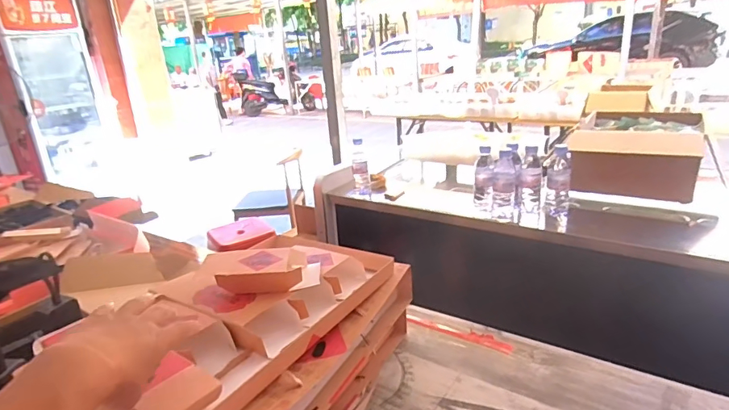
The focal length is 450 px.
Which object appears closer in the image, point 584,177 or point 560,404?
point 560,404

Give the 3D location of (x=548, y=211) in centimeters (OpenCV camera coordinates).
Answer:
(49.4, 1.6, 121.0)

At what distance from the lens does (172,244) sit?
140.2 cm

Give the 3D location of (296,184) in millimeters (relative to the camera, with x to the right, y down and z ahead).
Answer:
(-445, -134, 2953)

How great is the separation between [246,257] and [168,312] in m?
0.226

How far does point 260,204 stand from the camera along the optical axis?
2.817 metres

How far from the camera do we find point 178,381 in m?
0.520

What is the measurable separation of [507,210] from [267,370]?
837mm

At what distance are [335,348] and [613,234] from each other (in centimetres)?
86.0

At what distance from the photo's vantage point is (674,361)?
57.55 inches

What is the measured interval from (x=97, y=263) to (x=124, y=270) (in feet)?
0.224

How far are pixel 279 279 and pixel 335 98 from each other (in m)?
2.248

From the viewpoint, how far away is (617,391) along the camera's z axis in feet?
2.361

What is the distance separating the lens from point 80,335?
1.216 ft

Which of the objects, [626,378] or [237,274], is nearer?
[237,274]

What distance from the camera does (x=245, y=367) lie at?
0.596 m

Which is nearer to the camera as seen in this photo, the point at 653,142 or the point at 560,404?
the point at 560,404

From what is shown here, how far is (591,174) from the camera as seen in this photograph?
4.494 feet

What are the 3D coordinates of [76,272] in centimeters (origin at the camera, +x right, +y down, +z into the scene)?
(-66.0, 15.4, 103.4)

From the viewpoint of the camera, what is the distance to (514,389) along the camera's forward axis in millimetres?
740

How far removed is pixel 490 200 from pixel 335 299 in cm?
64.1

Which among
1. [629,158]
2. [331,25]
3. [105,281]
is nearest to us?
[105,281]

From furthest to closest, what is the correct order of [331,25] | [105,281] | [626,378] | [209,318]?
[331,25], [105,281], [626,378], [209,318]
